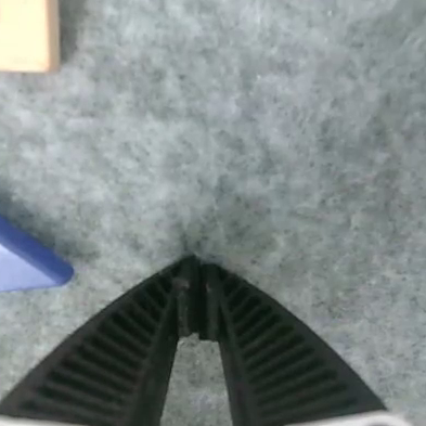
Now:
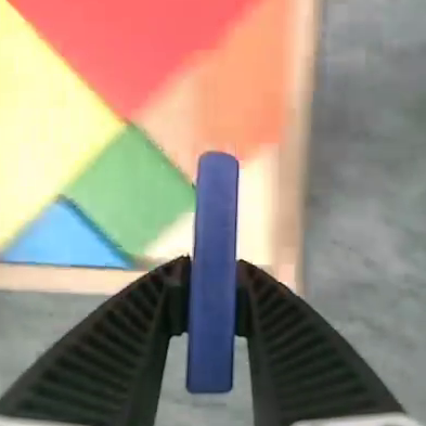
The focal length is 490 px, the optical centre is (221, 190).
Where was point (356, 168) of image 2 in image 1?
out of view
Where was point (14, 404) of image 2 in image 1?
on the gripper
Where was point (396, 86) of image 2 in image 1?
out of view
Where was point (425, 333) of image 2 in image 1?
[294, 172]
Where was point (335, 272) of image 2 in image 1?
[137, 66]
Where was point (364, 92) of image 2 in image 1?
out of view
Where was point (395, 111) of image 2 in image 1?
out of view
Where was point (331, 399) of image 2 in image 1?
on the gripper
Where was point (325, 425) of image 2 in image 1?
on the gripper
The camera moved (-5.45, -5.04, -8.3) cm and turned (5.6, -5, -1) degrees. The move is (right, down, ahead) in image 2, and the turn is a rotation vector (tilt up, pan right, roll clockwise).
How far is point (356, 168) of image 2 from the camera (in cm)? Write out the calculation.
Same point in image 1: out of view, so can't triangulate
Depth: about 18.9 cm
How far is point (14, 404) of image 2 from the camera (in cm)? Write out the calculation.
Same point in image 1: it moves with the camera, so can't triangulate
Depth: about 7.8 cm
